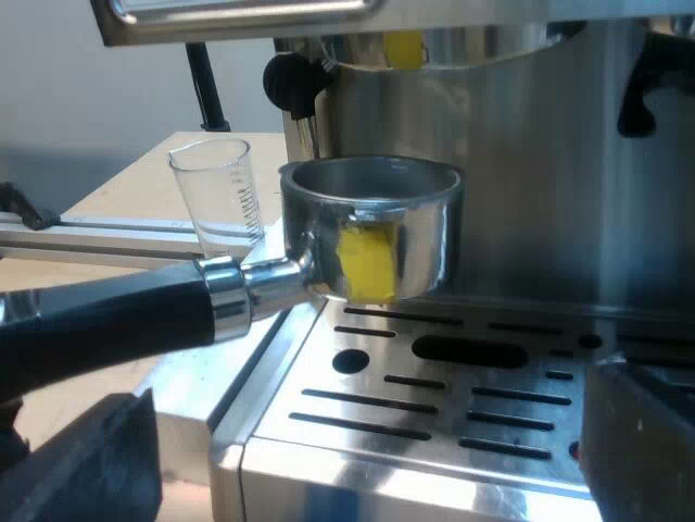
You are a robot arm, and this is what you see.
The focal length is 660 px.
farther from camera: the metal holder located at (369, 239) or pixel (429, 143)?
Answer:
Pixel (429, 143)
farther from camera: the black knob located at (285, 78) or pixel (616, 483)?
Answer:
The black knob located at (285, 78)
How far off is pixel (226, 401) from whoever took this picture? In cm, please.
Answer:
Approx. 33.0 cm
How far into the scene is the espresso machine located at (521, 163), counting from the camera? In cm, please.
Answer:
Approx. 30.8 cm
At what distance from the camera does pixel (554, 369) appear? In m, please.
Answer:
Approx. 0.308 m
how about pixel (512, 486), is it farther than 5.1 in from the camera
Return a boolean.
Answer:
True
